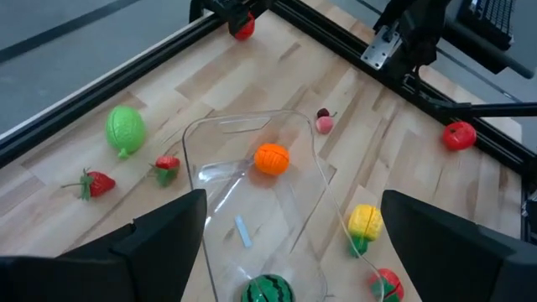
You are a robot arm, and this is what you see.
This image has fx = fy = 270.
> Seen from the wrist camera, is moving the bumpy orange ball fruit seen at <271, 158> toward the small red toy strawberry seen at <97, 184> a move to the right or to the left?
left
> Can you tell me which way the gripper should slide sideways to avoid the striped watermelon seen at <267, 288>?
right
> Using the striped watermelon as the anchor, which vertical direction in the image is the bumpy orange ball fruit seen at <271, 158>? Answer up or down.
up
